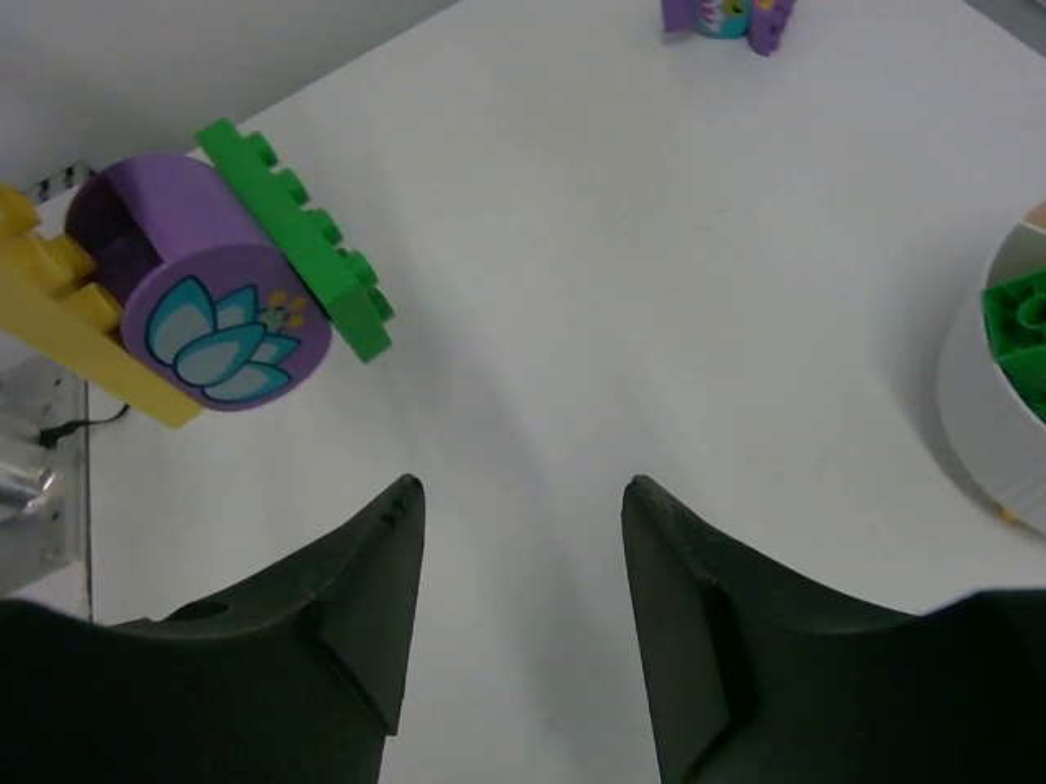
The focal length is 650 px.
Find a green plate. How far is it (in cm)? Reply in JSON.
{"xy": [296, 237], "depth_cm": 14.4}
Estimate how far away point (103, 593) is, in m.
0.414
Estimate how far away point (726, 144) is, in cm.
43.0
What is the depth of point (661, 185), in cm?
43.0
